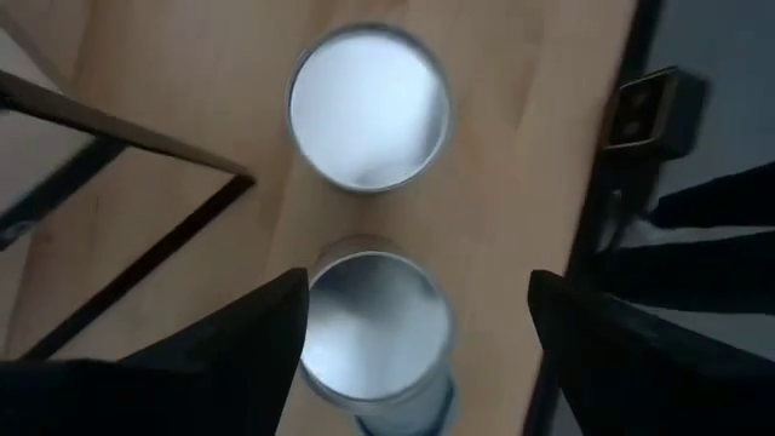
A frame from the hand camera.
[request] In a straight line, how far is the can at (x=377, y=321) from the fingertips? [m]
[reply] about 0.057 m
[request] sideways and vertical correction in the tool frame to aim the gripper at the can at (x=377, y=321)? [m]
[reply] 0.016 m to the left and 0.038 m down
